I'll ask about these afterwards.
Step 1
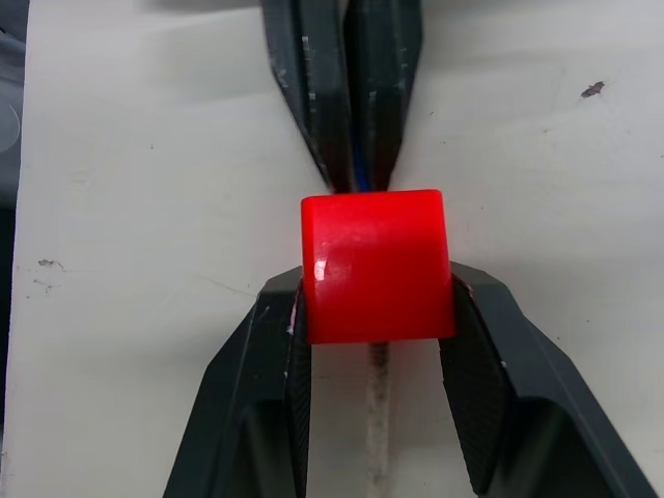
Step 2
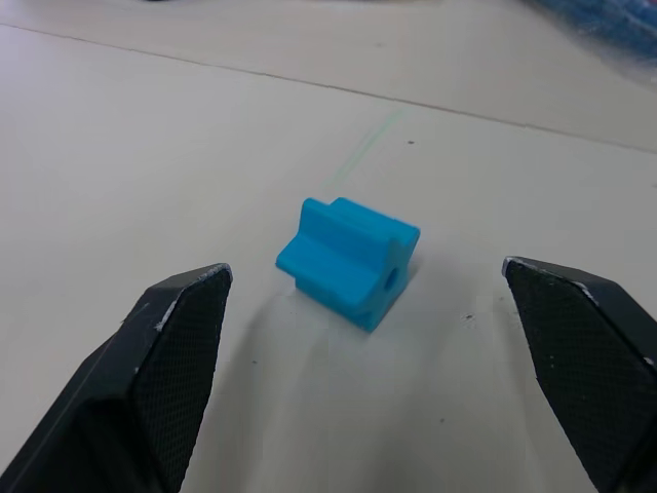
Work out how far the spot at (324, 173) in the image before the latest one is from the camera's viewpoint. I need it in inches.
About 3.9 inches.
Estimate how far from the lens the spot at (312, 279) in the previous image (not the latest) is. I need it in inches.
About 3.2 inches.
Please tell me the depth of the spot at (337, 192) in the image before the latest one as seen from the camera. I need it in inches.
About 3.9 inches.
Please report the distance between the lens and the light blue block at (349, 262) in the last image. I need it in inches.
About 4.3 inches.
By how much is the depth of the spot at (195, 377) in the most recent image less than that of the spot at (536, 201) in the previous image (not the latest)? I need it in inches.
1.1 inches.
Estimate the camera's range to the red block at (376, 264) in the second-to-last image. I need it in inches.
About 3.1 inches.
